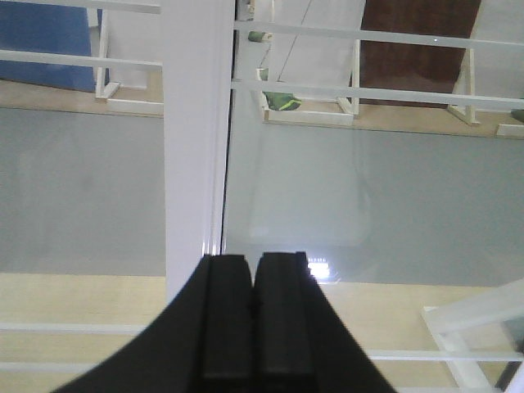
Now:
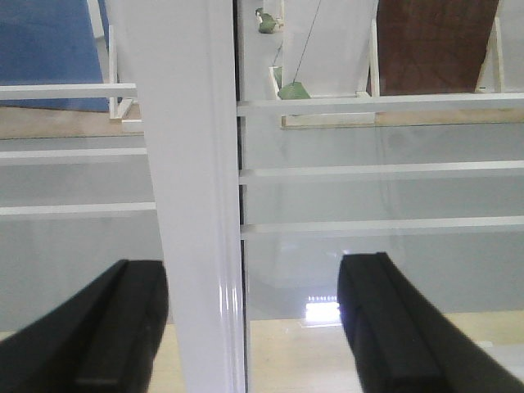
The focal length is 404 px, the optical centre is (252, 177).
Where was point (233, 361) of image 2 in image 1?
[214, 222]
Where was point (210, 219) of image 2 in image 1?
[210, 64]
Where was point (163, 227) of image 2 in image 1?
[168, 69]
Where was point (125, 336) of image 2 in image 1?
on the gripper
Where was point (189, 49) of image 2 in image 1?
out of view
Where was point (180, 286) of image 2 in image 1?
[176, 133]
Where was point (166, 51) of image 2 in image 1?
out of view
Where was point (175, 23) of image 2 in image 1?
out of view
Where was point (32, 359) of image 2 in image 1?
on the gripper
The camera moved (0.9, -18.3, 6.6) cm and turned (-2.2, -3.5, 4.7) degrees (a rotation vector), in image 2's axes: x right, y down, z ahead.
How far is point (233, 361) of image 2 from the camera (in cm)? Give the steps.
Match in image 1: (214, 222)
Lens distortion: small
Without the rotation = (214, 222) rotated by (2.2, 3.5, -4.7) degrees = (242, 208)
Disparity in y = 208 − 361 = -153 px
Pixels from centre = 208 − 177 = 31 px
Depth = (focal length × move down − pixels from centre × move ahead) / disparity = (404 × (-18.3) − 31 × 6.6) / (-153) = (-7393.2 − 204.6) / (-153) = -7597.8 / (-153) = 49.7 cm
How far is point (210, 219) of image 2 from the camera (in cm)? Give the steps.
Match in image 1: (210, 64)
Lens distortion: small
Without the rotation = (210, 64) rotated by (2.2, 3.5, -4.7) degrees = (225, 51)
Disparity in y = 51 − 219 = -168 px
Pixels from centre = 51 − 177 = -126 px
Depth = (focal length × move down − pixels from centre × move ahead) / disparity = (404 × (-18.3) − (-126) × 6.6) / (-168) = (-7393.2 − (-831.6)) / (-168) = -6561.6 / (-168) = 39.1 cm
